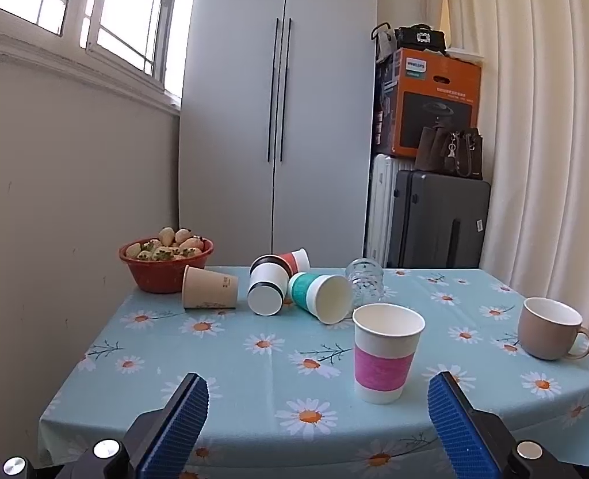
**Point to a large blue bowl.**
not visible

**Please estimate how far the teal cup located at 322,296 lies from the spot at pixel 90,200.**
795 millimeters

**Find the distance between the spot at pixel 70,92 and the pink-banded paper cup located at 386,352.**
932 millimeters

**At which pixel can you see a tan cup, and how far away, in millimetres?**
208,288, 541 millimeters

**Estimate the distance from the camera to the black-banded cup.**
536 millimeters

